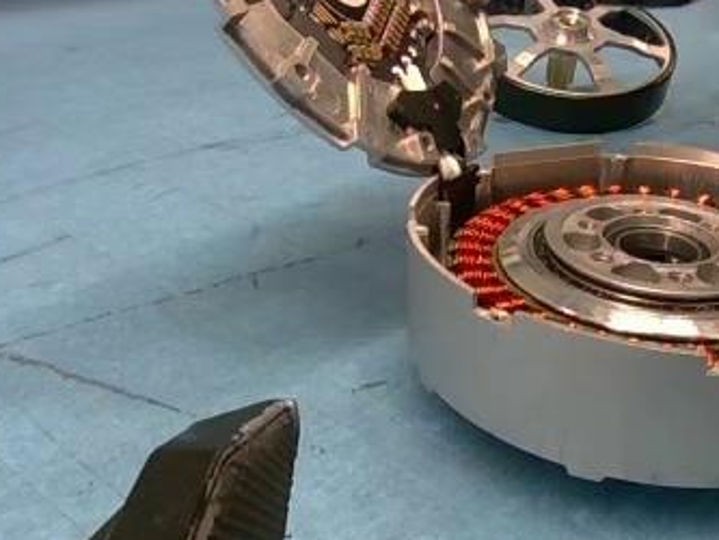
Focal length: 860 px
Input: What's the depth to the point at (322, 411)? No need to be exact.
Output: The depth is 16 cm.
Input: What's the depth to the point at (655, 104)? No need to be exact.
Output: The depth is 31 cm.
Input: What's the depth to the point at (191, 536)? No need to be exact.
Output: The depth is 7 cm.
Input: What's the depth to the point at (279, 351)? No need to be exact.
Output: The depth is 18 cm.
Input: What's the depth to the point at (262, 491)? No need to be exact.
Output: The depth is 10 cm.
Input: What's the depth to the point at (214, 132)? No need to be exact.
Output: The depth is 31 cm.
